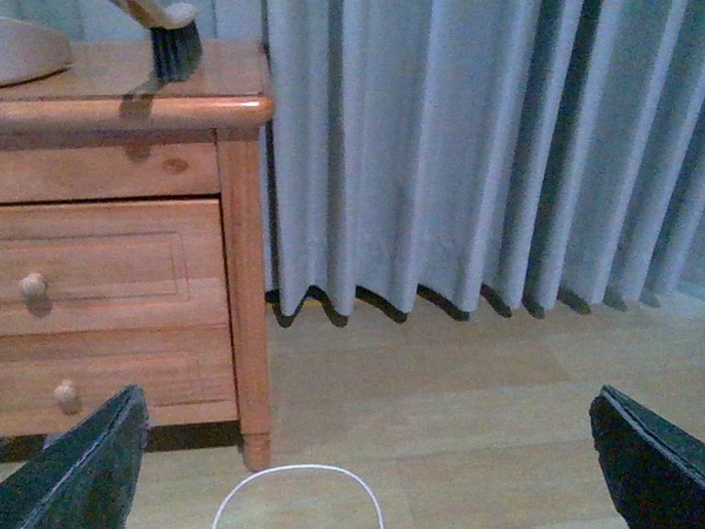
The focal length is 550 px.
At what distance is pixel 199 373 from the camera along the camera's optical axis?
2.075ft

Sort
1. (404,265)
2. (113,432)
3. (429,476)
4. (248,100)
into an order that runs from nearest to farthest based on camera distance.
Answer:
(113,432) < (248,100) < (429,476) < (404,265)

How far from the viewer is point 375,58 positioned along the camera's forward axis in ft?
2.746

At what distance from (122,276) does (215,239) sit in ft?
0.337

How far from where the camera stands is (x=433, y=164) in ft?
3.024

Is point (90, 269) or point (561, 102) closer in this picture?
point (90, 269)

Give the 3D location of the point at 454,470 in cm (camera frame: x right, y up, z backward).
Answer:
(14.5, -29.6, -78.2)

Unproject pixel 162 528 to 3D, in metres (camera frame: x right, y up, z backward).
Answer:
(-0.239, -0.333, -0.663)

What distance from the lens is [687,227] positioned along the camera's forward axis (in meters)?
1.003

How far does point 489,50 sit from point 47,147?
0.632 m

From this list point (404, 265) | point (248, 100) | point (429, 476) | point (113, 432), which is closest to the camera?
point (113, 432)

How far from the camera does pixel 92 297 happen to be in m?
0.550

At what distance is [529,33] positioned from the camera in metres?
0.833

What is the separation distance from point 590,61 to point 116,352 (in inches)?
30.94

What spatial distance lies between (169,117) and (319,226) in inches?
19.12

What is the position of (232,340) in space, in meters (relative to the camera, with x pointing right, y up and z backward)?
(-0.137, -0.087, -0.617)

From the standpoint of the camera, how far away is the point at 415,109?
0.873 m

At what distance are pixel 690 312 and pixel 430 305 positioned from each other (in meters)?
0.529

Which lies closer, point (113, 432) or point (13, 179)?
point (113, 432)

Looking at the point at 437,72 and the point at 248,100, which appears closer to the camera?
the point at 248,100

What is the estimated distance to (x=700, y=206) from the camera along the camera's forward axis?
984 mm

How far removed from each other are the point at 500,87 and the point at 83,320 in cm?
66.8

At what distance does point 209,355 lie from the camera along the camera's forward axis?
2.040 ft
